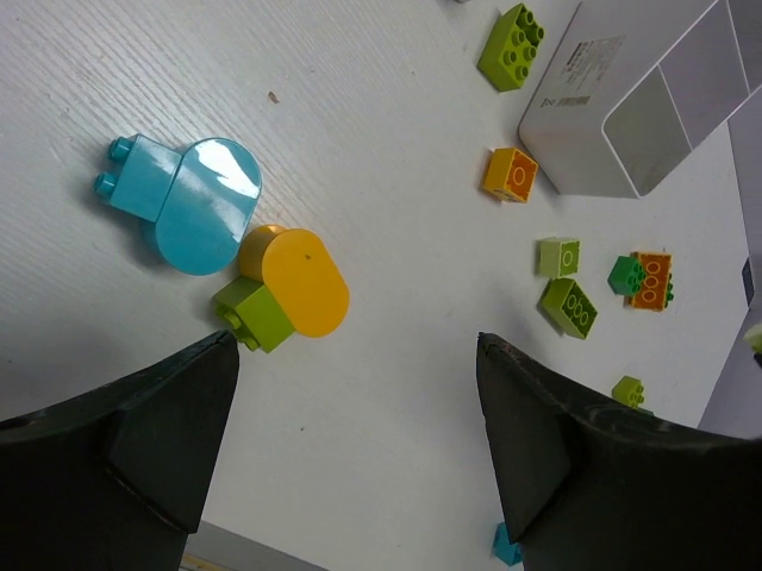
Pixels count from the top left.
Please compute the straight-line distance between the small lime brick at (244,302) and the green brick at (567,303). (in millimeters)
306 millimetres
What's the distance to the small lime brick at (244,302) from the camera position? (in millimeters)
228 millimetres
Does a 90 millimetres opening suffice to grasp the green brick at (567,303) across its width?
Yes
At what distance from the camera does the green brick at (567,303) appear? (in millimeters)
420 millimetres
